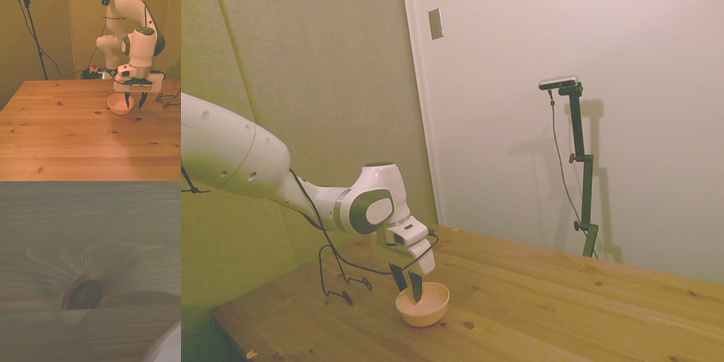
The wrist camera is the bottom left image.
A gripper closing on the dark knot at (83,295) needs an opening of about 2.3 cm.
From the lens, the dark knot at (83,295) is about 16.8 cm away.
